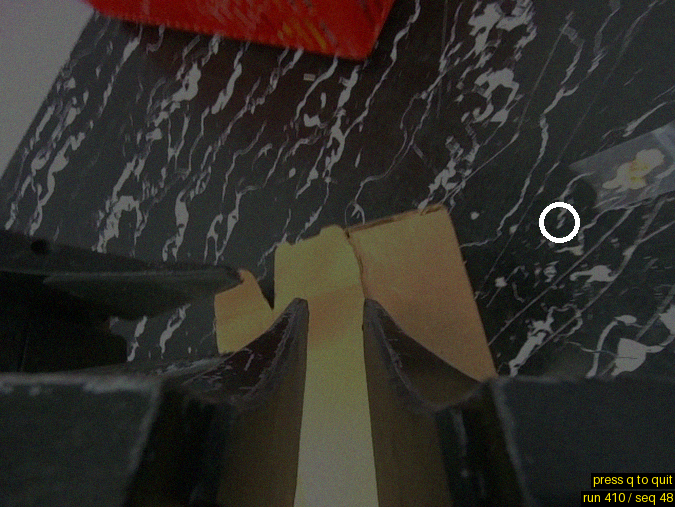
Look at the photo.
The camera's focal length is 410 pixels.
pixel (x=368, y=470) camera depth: 274 millimeters
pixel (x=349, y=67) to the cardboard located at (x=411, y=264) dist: 228 millimeters
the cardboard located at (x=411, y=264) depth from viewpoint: 194 millimeters
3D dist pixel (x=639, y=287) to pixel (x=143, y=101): 482 millimeters
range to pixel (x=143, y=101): 449 millimeters
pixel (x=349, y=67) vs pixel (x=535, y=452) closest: Pixel (x=535, y=452)
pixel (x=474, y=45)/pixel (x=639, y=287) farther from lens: Pixel (x=474, y=45)
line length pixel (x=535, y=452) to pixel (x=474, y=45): 338 millimeters
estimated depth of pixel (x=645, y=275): 236 millimeters
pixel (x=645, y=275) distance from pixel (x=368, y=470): 209 millimeters
